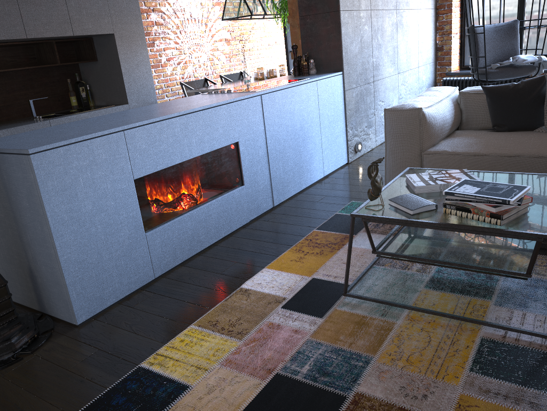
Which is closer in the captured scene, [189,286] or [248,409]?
[248,409]

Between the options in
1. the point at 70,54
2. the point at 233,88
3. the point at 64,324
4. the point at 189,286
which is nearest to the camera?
the point at 64,324

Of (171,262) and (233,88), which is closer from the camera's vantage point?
(171,262)

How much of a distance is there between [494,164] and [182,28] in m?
5.07

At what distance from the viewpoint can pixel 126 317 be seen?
224cm

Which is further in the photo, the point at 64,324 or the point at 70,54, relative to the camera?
the point at 70,54

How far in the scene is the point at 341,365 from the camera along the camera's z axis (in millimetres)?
1727

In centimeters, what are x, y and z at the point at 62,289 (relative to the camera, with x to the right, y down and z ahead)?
(-96, 37, 215)

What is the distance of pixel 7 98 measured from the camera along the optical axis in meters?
4.74

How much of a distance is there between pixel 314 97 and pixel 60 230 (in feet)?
7.83

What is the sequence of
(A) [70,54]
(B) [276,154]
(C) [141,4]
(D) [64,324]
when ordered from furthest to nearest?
(C) [141,4]
(A) [70,54]
(B) [276,154]
(D) [64,324]

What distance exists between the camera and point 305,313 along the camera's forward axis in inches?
81.8

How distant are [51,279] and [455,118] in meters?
2.86

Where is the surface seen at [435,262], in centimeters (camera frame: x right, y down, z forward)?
(67, 22, 196)

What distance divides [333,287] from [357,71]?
2770mm

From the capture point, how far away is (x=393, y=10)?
16.5ft

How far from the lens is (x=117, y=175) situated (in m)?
2.29

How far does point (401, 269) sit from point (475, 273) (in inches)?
13.4

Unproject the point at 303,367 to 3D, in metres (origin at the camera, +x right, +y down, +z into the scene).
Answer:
(0.11, 0.58, 1.74)

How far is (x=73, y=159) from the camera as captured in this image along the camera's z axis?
6.87ft

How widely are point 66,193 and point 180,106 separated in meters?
1.05

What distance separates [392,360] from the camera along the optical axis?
5.64 ft

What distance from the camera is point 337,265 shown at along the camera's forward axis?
2.49 meters
